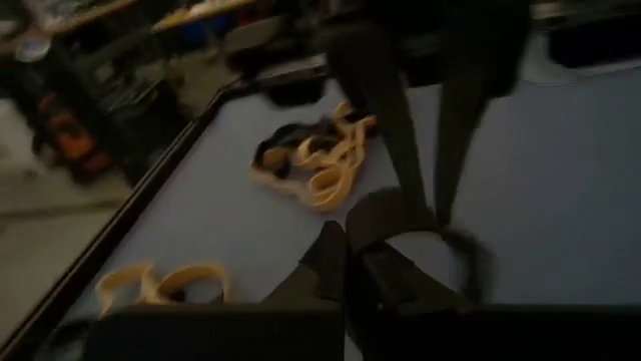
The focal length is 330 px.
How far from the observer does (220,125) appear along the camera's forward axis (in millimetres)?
532

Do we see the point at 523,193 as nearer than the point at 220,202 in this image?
Yes

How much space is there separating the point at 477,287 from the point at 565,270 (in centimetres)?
5.4

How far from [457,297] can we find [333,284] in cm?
2.4

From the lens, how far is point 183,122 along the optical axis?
231.2 centimetres

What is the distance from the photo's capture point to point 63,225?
215.4cm

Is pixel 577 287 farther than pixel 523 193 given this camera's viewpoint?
No

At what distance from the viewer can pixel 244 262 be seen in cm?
28.8

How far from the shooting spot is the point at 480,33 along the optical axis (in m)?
0.114

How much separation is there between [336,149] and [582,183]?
0.719 feet

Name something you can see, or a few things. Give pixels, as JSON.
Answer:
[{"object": "small black rubber band", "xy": [441, 246]}]

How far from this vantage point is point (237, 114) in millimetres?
545

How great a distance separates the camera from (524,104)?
13.43 inches

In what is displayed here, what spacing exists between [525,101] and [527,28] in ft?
0.902

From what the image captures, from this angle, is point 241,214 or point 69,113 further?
point 69,113

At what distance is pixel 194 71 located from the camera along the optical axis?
3648mm

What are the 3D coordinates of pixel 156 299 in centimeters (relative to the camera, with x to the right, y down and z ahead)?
(-12.8, 8.9, 24.7)

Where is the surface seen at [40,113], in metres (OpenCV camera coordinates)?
(-2.005, -0.492, 2.277)
